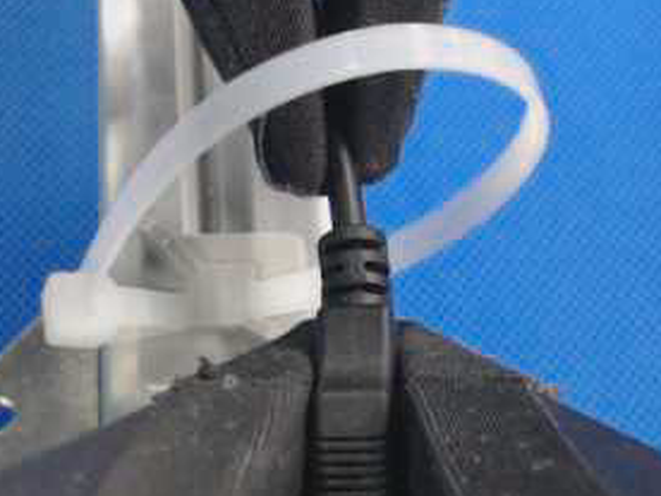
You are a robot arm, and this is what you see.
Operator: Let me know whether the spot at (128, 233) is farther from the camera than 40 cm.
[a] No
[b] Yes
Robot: [a]
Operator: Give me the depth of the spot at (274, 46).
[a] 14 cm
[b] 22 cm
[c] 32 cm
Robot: [a]
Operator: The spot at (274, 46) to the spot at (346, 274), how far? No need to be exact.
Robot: 3 cm
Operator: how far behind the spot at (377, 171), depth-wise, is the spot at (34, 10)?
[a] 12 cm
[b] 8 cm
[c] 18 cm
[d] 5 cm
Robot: [b]
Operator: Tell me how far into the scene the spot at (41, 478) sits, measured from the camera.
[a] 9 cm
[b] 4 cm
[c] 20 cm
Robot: [a]
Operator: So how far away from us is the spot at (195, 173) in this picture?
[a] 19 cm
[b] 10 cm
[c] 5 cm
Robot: [a]
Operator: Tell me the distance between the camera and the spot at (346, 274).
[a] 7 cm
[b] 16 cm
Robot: [b]
